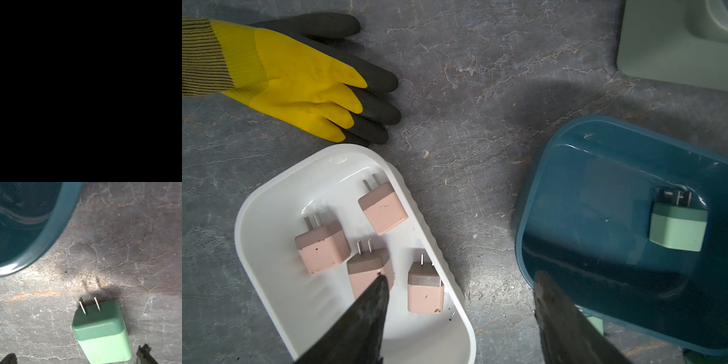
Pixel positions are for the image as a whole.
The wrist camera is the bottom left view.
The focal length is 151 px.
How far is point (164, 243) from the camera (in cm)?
11.1
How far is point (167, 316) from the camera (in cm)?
13.5
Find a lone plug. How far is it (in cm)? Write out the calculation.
Location: (102, 334)
Endpoints: (75, 337), (125, 326)
Size in the image = √((125 − 75)² + (337 − 326)²) = 51 px
Actual size ≈ 4.2 cm
Distance = focal length × actual size / size in the image = 151 × 4.2 / 51 = 12.4 cm
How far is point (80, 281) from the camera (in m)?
0.136
